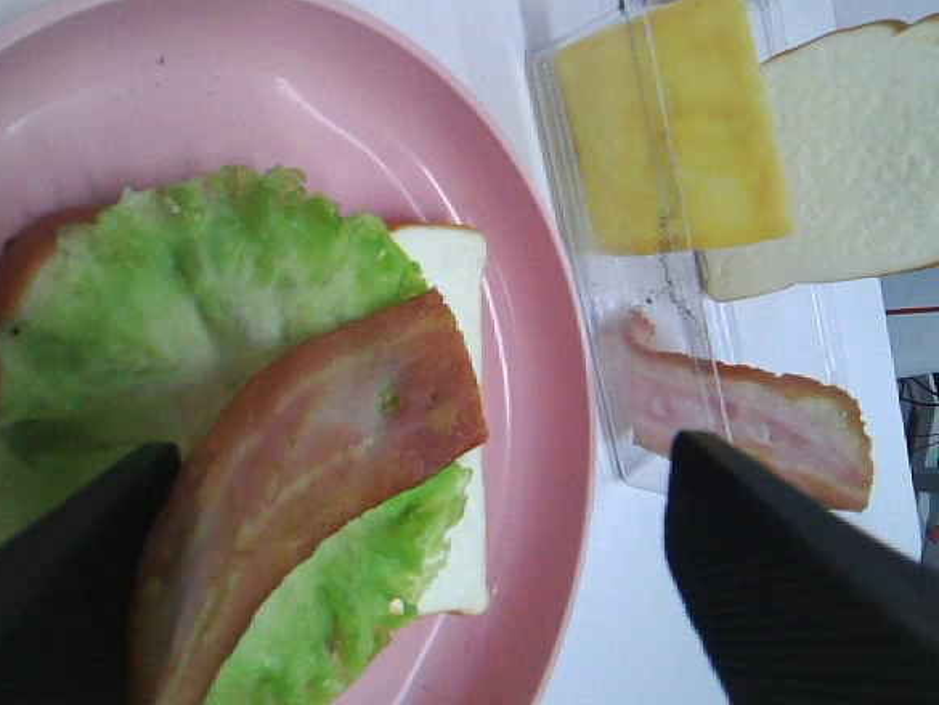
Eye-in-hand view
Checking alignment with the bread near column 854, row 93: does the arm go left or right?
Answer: My answer: right.
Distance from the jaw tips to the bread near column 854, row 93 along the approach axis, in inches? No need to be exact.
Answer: Around 9 inches forward.
